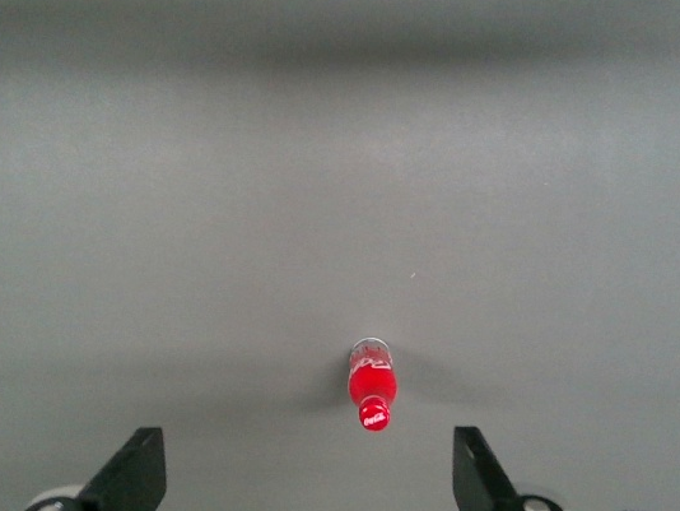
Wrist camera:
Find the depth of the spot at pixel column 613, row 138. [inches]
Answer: 23.4 inches
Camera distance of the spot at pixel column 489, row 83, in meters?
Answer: 0.592 meters
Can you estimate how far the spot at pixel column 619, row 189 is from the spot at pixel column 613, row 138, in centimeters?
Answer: 6.0 centimeters
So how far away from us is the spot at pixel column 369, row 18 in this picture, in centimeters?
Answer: 58.4 centimeters
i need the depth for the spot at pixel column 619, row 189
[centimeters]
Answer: 60.2 centimeters
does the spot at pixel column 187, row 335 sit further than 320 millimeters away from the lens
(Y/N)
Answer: Y
